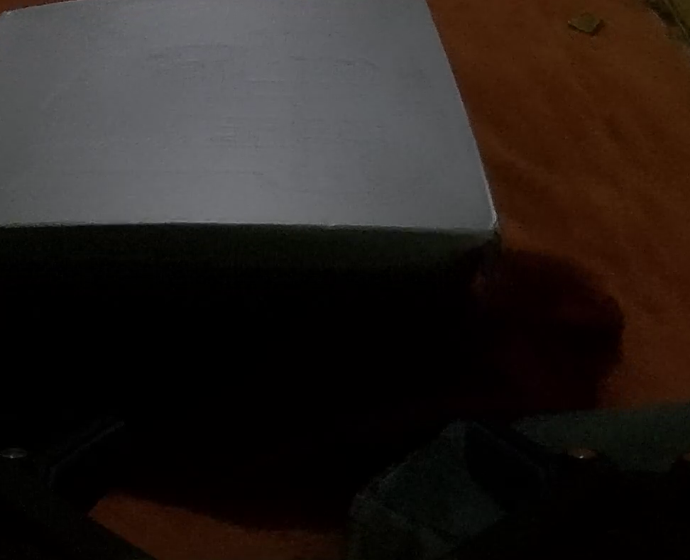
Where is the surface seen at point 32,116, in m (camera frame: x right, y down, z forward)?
(-0.155, -0.084, 0.225)

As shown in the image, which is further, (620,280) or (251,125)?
(620,280)

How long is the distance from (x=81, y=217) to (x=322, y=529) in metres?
0.193

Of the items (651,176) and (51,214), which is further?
(651,176)

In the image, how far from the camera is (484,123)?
458mm

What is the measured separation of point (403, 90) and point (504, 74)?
0.316m

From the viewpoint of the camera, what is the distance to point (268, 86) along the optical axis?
243 mm

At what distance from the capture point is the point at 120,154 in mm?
212

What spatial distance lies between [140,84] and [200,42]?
0.149 feet

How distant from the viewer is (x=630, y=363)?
32.7cm

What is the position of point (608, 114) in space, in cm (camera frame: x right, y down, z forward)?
(27.9, -17.4, 49.4)

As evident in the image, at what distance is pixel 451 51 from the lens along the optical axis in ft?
1.714

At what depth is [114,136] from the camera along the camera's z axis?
21.9 centimetres

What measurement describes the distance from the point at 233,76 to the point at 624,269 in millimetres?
316

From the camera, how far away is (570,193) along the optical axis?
0.418 m

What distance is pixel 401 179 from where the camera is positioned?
218 millimetres

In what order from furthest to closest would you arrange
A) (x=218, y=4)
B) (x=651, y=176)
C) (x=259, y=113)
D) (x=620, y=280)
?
(x=651, y=176)
(x=620, y=280)
(x=218, y=4)
(x=259, y=113)

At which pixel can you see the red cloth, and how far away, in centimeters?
[656, 172], 45.1 centimeters
